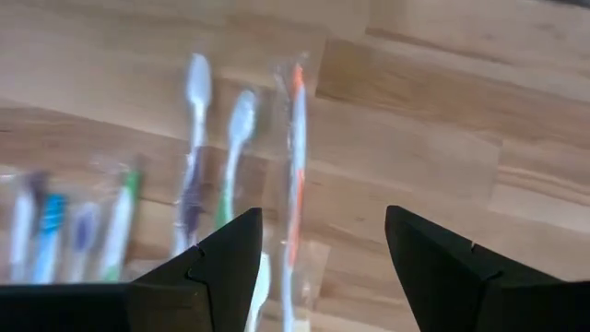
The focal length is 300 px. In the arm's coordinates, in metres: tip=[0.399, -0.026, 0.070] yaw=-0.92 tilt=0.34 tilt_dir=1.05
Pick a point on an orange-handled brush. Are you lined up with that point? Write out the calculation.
Orange-handled brush: pixel (294, 175)
Spot straight below the gripper: (334, 190)
Offset right in the image ≈ -0.024 m
Offset up in the image ≈ 0.010 m
Image right, in the arm's axes = (cos(yaw), sin(yaw)) = (cos(-0.92), sin(-0.92)) = (0.606, -0.796)
Image up, in the arm's axes = (-sin(yaw), cos(yaw)) = (0.796, 0.606)
Move = offset right × image right + offset up × image up = -0.024 × (0.606, -0.796) + 0.010 × (0.796, 0.606) = (-0.007, 0.025) m
Target = tip + move = (0.399, -0.026) + (-0.007, 0.025) = (0.392, -0.001) m
Distance to move = √((-0.007)² + 0.025²) = 0.026 m
Lined up (within 0.02 m)? 0.026 ≥ 0.02, so no
